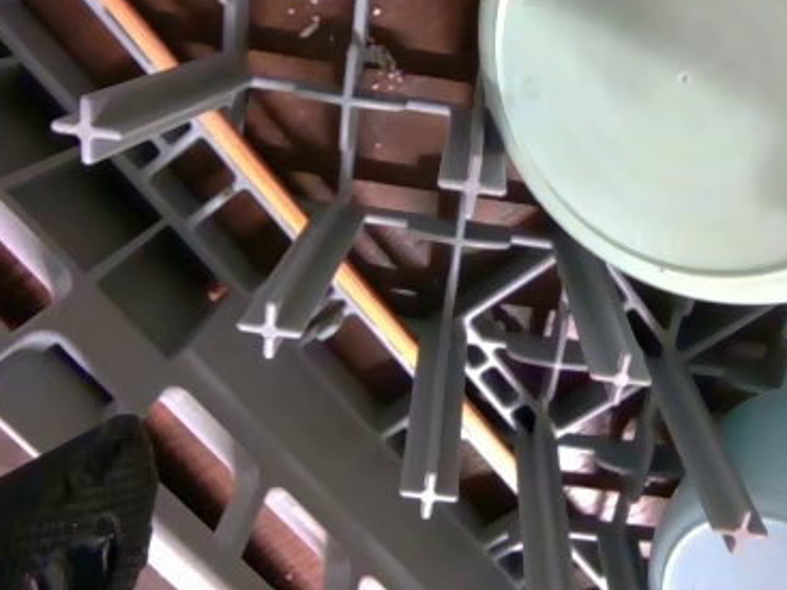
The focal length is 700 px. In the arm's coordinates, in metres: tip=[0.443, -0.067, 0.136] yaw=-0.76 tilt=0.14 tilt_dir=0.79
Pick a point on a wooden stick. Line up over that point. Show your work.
Wooden stick: at (481, 436)
Spot straight below the gripper: (483, 212)
Error right in the picture: about 0.000 m
Error up in the picture: about -0.080 m
Picture right, in the arm's axes = (cos(yaw), sin(yaw)) = (cos(-0.76), sin(-0.76)) = (0.725, -0.689)
Picture up, in the arm's axes = (-sin(yaw), cos(yaw)) = (0.689, 0.725)
Move = error right * picture right + error up * picture up = 0.000 * (0.725, -0.689) + (-0.080) * (0.689, 0.725) = (-0.055, -0.058) m
New position = tip + move = (0.443, -0.067) + (-0.055, -0.058) = (0.388, -0.125) m
Length of the move = sqrt((-0.055)^2 + (-0.058)^2) = 0.080 m
Lined up already (within 0.02 m)? 0.080 >= 0.02, so no
